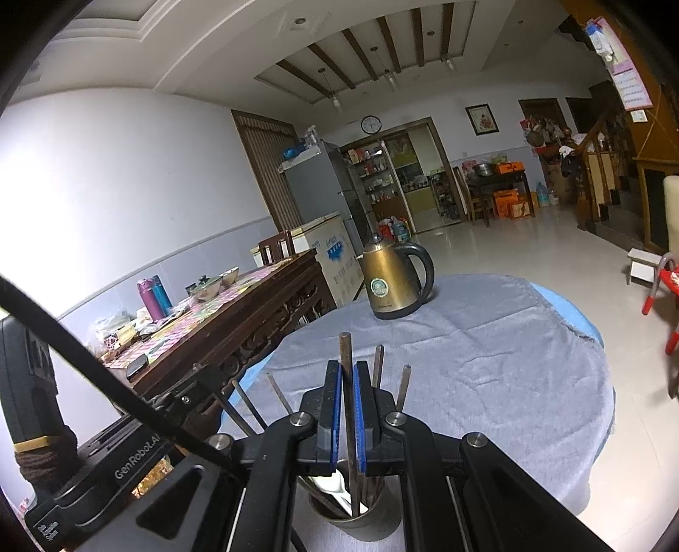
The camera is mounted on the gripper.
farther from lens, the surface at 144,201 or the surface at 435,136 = the surface at 435,136
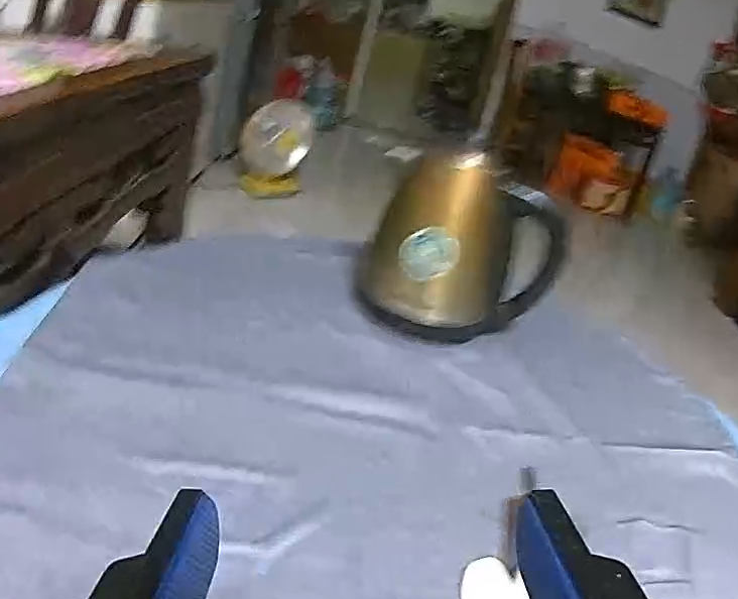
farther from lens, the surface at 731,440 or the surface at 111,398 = the surface at 731,440
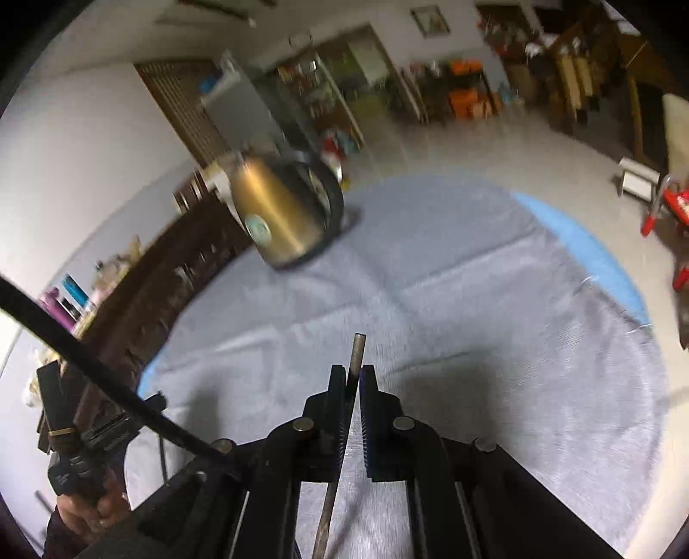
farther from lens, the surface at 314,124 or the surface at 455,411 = the surface at 314,124
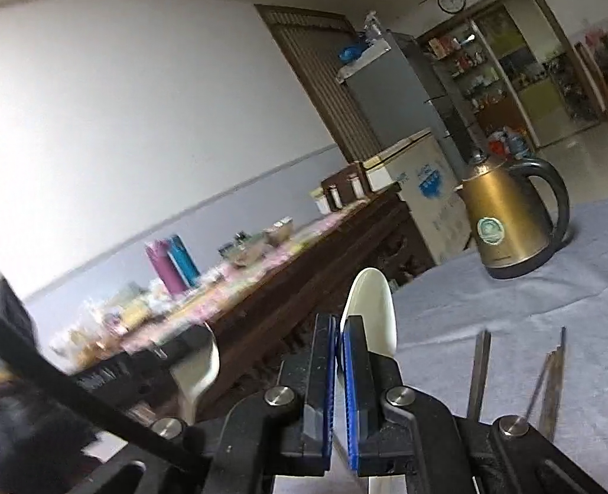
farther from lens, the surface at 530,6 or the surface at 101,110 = the surface at 530,6
